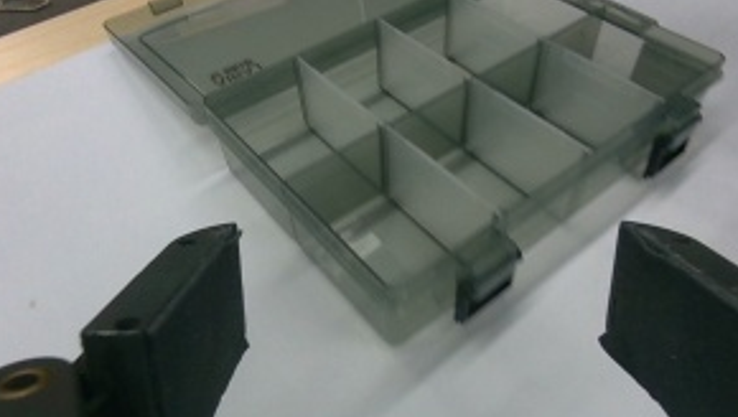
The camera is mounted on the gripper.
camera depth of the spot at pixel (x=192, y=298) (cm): 8
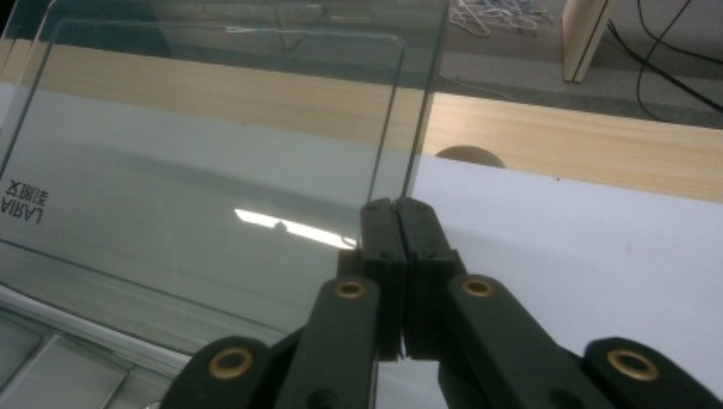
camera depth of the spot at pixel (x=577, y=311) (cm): 16
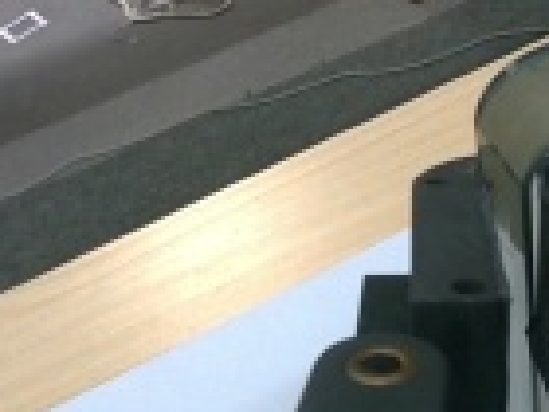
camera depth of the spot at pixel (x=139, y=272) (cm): 38
